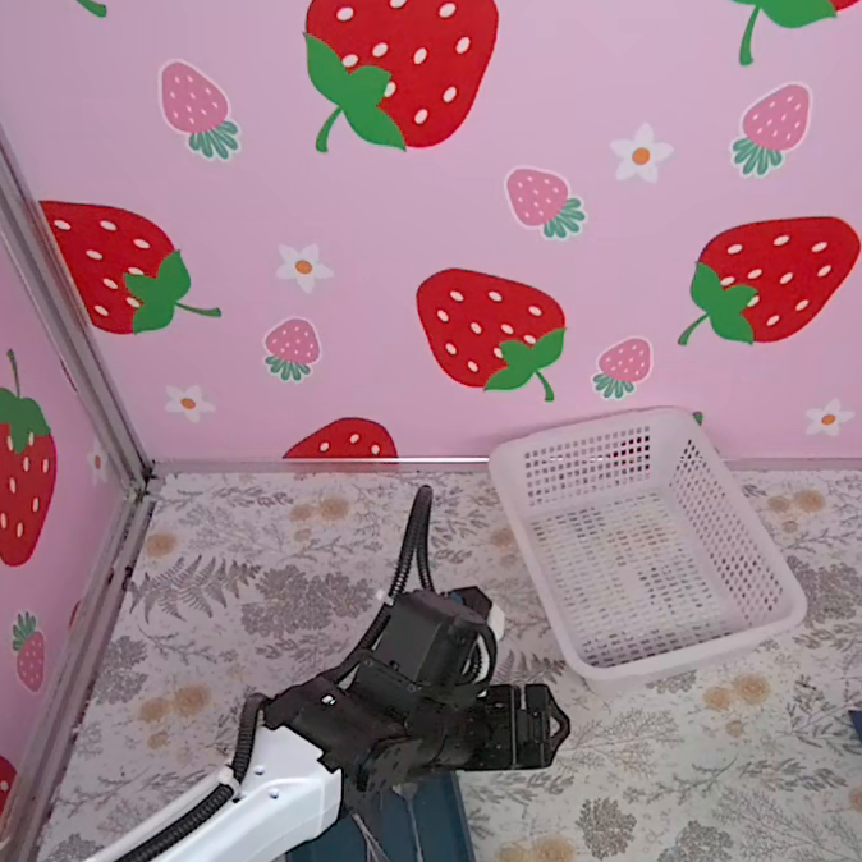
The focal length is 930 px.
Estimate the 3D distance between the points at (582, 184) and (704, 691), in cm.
56.1
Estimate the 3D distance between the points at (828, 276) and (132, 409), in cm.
88.0
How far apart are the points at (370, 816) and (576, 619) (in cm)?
32.1
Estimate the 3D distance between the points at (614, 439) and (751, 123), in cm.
38.2
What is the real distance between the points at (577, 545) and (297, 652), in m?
0.358
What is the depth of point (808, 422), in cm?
123.2
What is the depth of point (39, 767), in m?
1.016
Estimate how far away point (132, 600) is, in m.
1.109
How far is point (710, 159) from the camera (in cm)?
97.2
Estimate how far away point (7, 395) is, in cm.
99.0
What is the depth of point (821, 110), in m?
0.931
